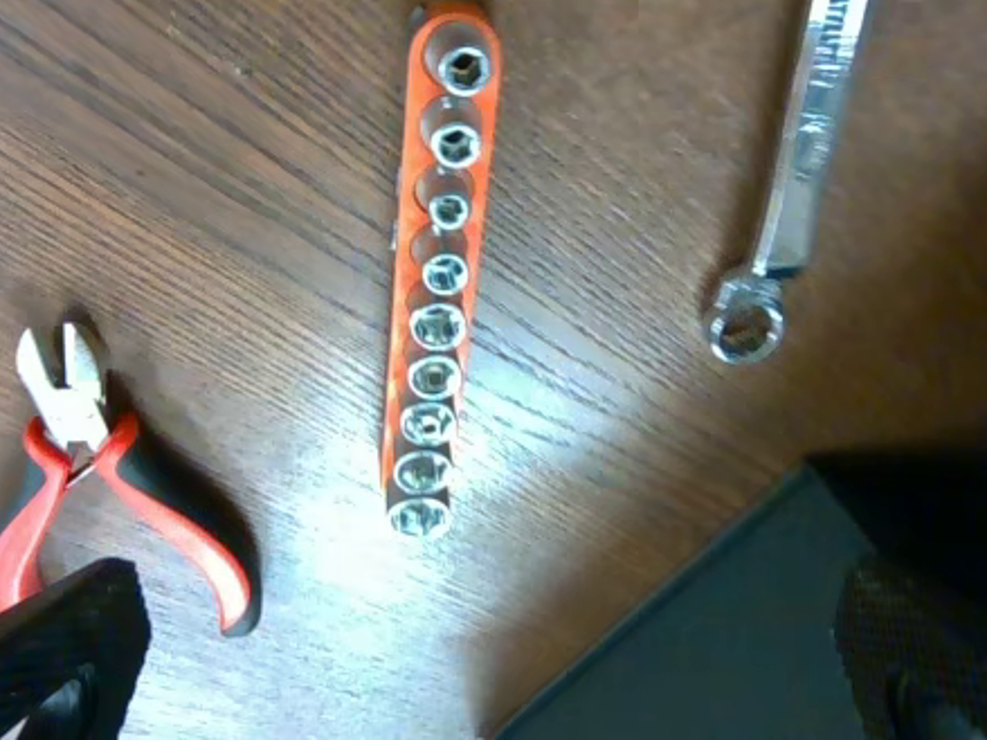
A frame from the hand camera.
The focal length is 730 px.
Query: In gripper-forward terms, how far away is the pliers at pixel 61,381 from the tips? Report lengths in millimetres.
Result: Approx. 66 mm.
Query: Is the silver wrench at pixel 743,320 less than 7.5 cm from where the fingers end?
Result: no
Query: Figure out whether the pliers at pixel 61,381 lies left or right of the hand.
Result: From what I can see, left.
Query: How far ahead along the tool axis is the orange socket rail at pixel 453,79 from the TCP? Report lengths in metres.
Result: Something like 0.058 m.
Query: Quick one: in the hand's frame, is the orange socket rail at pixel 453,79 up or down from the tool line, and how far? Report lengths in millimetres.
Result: Go 57 mm up.
